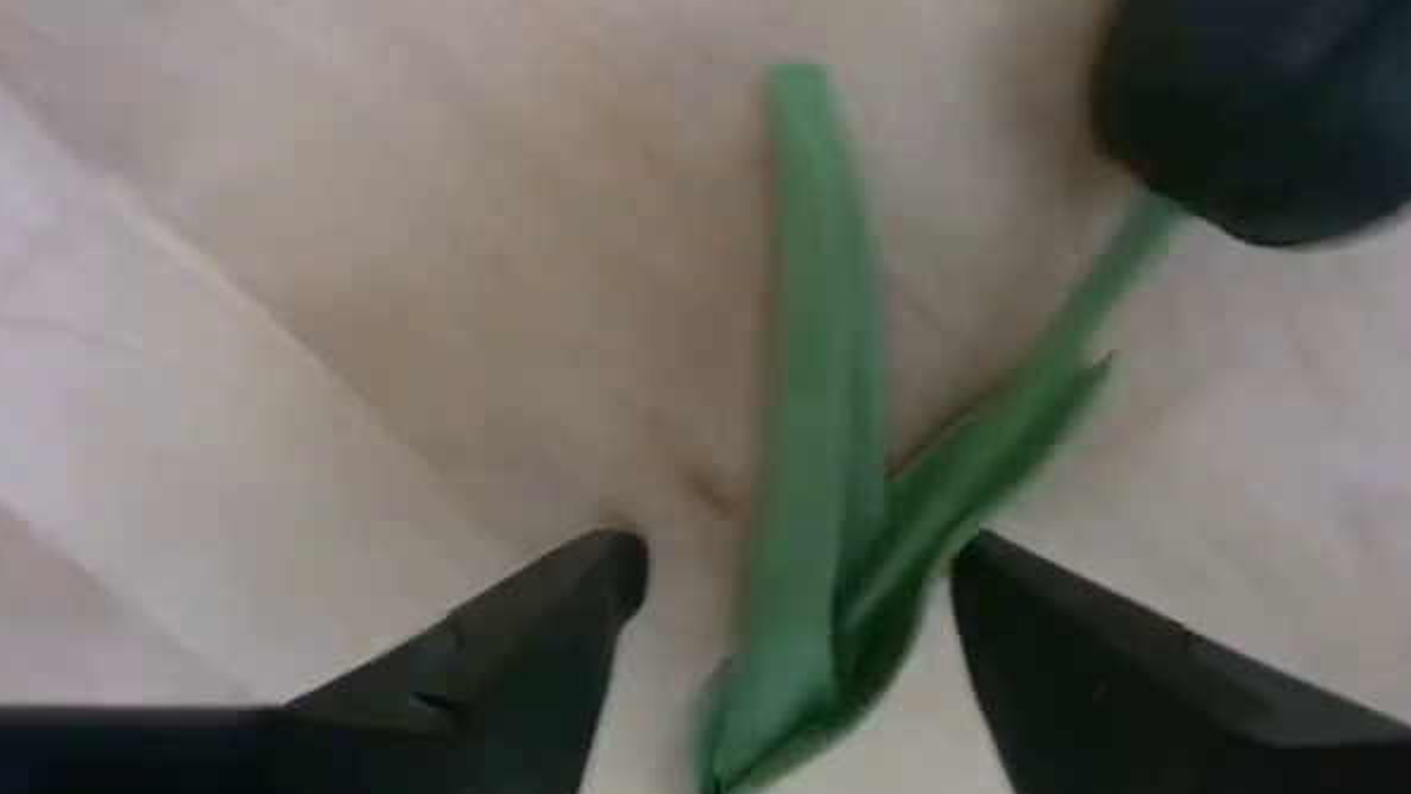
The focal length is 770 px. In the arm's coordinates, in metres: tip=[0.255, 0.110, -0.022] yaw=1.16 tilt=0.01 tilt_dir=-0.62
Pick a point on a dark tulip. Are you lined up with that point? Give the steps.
Dark tulip: at (1260, 96)
Spot straight below the gripper: (789, 550)
Gap right in the picture ≈ 0.041 m
Gap up in the picture ≈ 0.059 m
Picture right, in the arm's axes = (cos(yaw), sin(yaw)) = (cos(1.16), sin(1.16)) = (0.399, 0.917)
Picture up, in the arm's axes = (-sin(yaw), cos(yaw)) = (-0.917, 0.399)
Move = gap right * picture right + gap up * picture up = 0.041 * (0.399, 0.917) + 0.059 * (-0.917, 0.399) = (-0.038, 0.061) m
Target = tip + move = (0.255, 0.110) + (-0.038, 0.061) = (0.217, 0.171) m
Length of the move = sqrt((-0.038)^2 + 0.061^2) = 0.072 m
Lined up (within 0.02 m)? 0.072 >= 0.02, so no
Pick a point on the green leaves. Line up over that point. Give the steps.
Green leaves: at (844, 536)
Spot straight below the gripper: (789, 550)
Gap right in the picture ≈ 0.005 m
Gap up in the picture ≈ 0.010 m
Picture right, in the arm's axes = (cos(yaw), sin(yaw)) = (cos(1.16), sin(1.16)) = (0.399, 0.917)
Picture up, in the arm's axes = (-sin(yaw), cos(yaw)) = (-0.917, 0.399)
Move = gap right * picture right + gap up * picture up = 0.005 * (0.399, 0.917) + 0.010 * (-0.917, 0.399) = (-0.007, 0.009) m
Target = tip + move = (0.255, 0.110) + (-0.007, 0.009) = (0.248, 0.119) m
Length of the move = sqrt((-0.007)^2 + 0.009^2) = 0.011 m
Lined up before moving (within 0.02 m)? 0.011 < 0.02, so yes
